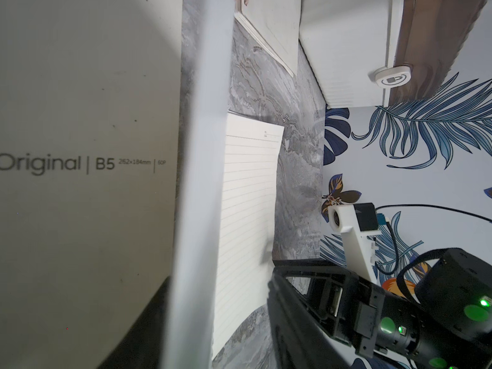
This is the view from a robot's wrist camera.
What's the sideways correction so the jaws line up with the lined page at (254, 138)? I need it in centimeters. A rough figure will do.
right: 3 cm
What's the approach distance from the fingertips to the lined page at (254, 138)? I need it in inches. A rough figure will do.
7 in
